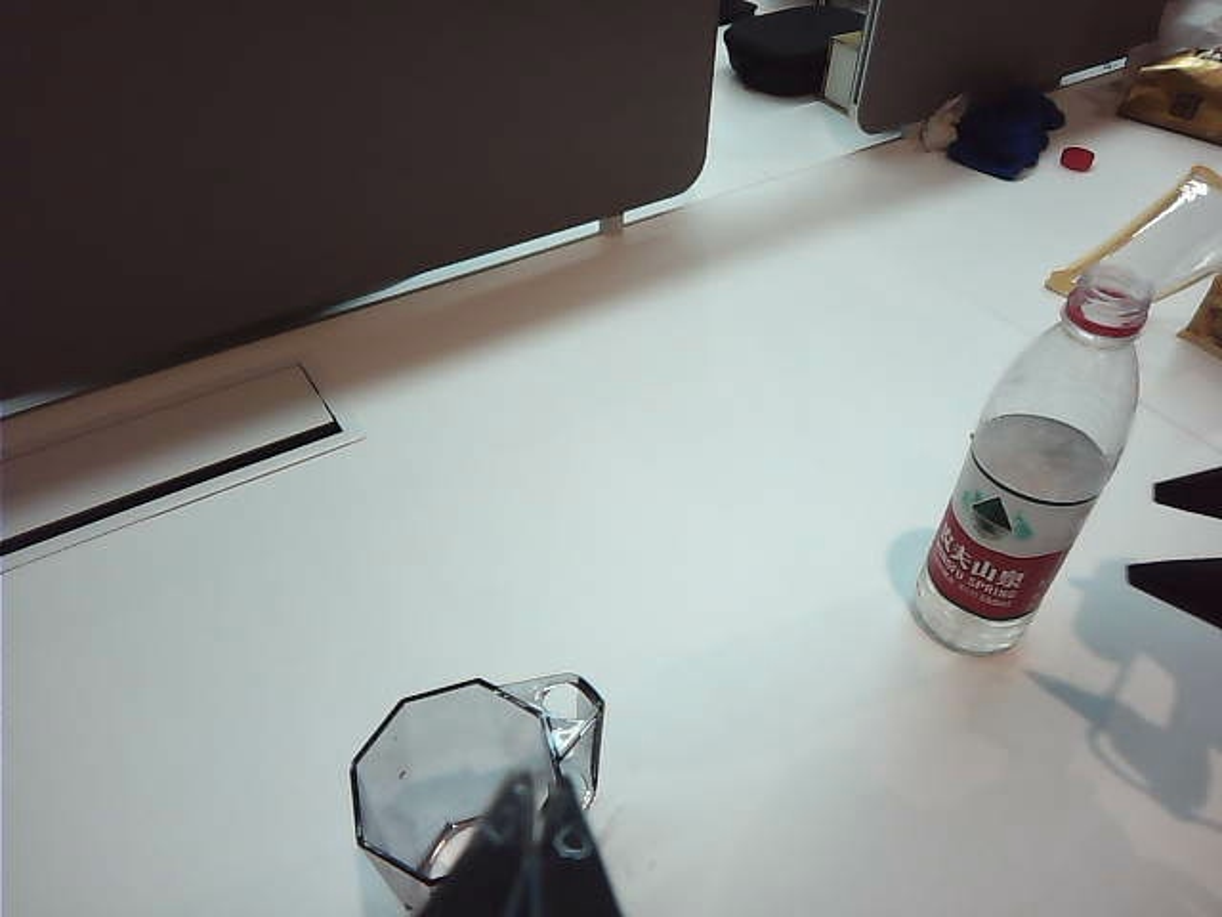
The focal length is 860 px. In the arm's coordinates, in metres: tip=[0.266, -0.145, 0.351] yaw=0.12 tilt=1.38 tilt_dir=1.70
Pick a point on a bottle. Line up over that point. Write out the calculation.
Bottle: at (1051, 438)
Where the gripper would land: below the picture
Error right in the picture ≈ 0.188 m
Error up in the picture ≈ 0.257 m
Picture right, in the arm's axes = (cos(yaw), sin(yaw)) = (cos(0.12), sin(0.12)) = (0.993, 0.120)
Picture up, in the arm's axes = (-sin(yaw), cos(yaw)) = (-0.120, 0.993)
Move = error right × picture right + error up × picture up = 0.188 × (0.993, 0.120) + 0.257 × (-0.120, 0.993) = (0.156, 0.278) m
New position = tip + move = (0.266, -0.145) + (0.156, 0.278) = (0.422, 0.133) m
Distance to move = √(0.156² + 0.278²) = 0.319 m
Lined up to begin with (within 0.02 m)? 0.319 ≥ 0.02, so no
